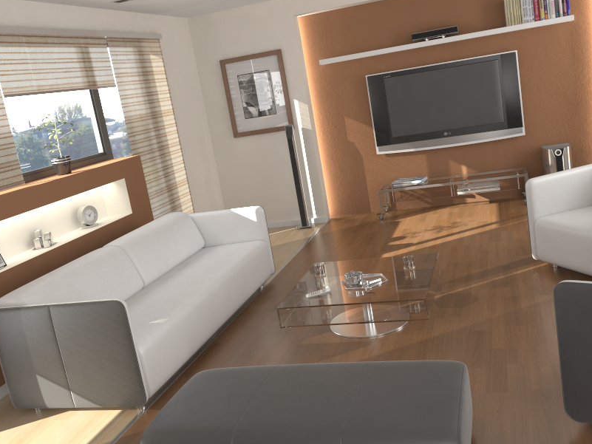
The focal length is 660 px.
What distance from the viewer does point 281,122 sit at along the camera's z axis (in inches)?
291

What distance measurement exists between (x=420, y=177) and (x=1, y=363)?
4731 millimetres

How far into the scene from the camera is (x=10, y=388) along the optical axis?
12.3 ft

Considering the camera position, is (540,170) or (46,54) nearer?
(46,54)

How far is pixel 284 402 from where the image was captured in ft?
8.70

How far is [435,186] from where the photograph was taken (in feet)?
22.6

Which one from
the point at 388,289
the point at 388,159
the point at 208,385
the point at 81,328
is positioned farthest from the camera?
the point at 388,159

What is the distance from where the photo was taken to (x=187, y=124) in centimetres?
716

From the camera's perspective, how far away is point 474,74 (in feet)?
22.5

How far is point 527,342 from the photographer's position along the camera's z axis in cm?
360

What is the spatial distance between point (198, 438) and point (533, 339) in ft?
6.59

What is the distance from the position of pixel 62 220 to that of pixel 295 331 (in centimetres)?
218

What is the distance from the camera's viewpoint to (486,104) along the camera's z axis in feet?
22.6

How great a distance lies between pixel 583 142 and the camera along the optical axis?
22.3 ft

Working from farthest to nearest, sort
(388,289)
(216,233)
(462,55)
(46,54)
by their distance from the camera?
(462,55) > (216,233) > (46,54) > (388,289)

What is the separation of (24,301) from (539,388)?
2.75 metres

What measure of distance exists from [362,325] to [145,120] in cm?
322

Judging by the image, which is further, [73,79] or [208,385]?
[73,79]

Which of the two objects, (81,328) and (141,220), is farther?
(141,220)

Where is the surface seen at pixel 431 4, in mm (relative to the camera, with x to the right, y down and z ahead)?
(1428, -2301, 6881)

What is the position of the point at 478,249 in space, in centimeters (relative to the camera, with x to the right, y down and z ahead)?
(153, 23, 547)

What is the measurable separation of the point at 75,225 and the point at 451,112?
401cm

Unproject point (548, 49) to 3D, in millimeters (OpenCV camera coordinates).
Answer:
(2588, -1768, 6672)
